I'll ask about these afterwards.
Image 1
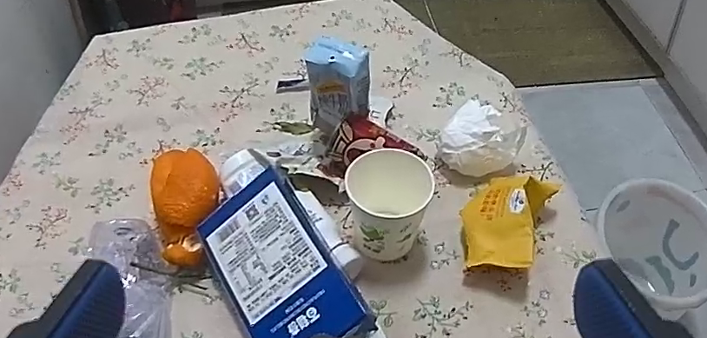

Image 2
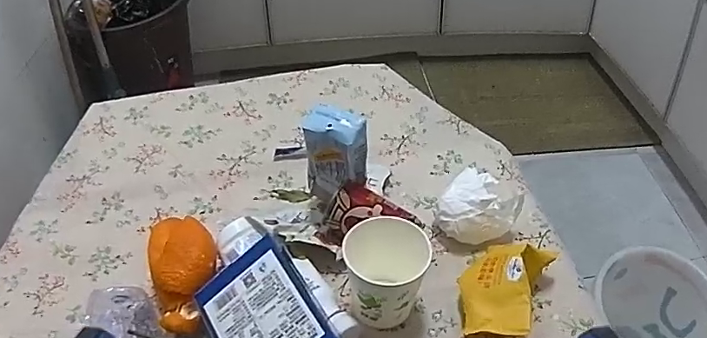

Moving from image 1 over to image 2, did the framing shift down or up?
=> Up.
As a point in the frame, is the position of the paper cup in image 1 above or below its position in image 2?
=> Above.
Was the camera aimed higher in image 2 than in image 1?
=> Yes.
